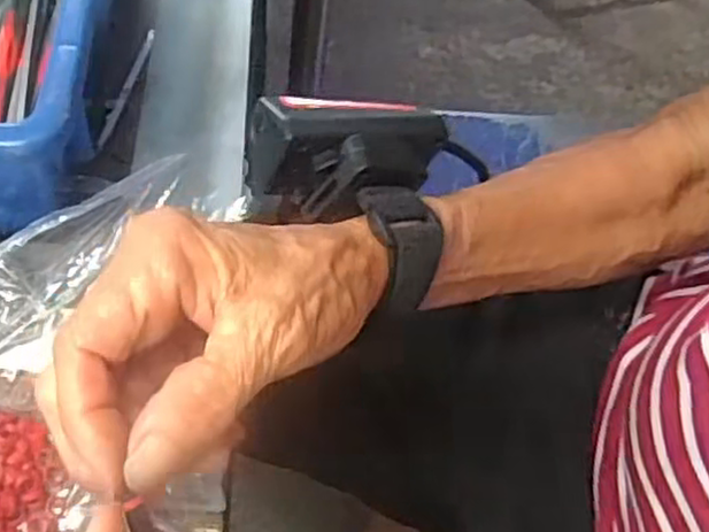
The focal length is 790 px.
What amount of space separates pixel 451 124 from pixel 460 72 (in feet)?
0.998

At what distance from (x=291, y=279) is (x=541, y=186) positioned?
5.16 inches

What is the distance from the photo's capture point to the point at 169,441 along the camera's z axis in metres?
0.210

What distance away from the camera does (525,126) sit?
3.721 ft

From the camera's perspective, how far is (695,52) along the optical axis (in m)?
1.422

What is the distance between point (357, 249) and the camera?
10.15 inches

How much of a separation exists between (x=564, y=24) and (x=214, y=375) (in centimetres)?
137.3

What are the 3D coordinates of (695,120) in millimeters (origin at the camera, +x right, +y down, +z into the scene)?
(132, -60, 347)

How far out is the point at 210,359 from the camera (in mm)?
216

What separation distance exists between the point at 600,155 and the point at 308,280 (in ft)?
0.516

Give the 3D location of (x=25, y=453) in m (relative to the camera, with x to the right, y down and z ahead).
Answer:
(-0.116, 0.066, 0.268)

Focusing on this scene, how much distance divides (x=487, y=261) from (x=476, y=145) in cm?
81.1

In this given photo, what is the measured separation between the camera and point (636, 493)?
0.331m

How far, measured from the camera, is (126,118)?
0.377m

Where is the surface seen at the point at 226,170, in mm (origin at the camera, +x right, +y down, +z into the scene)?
(-61, -45, 362)

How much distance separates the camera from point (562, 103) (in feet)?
4.430

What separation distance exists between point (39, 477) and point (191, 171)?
154mm

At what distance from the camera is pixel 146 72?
39.5 cm
